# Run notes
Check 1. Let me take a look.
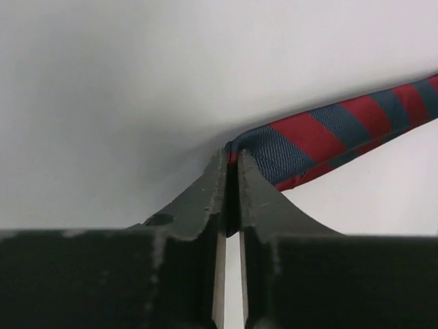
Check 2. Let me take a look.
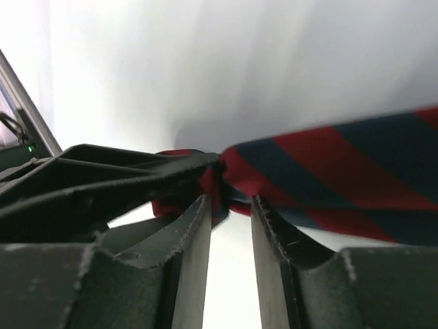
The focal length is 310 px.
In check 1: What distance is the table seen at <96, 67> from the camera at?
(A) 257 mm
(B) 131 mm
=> (B) 131 mm
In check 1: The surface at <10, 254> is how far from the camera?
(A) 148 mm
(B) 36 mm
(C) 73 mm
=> (B) 36 mm
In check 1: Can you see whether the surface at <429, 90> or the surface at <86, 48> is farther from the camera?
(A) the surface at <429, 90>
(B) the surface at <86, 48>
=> (A) the surface at <429, 90>
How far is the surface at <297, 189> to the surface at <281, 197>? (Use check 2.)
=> 9 mm
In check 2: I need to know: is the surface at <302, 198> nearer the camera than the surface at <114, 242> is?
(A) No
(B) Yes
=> (B) Yes
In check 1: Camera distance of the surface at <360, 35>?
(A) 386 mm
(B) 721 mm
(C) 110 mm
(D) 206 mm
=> (D) 206 mm
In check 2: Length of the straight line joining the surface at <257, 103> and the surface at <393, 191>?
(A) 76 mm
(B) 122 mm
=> (A) 76 mm
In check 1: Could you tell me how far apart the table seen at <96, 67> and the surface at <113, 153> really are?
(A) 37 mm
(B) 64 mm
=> (A) 37 mm
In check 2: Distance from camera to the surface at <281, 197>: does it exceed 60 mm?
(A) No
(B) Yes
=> (B) Yes
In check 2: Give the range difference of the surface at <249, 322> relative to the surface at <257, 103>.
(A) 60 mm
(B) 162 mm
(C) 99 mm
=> (A) 60 mm
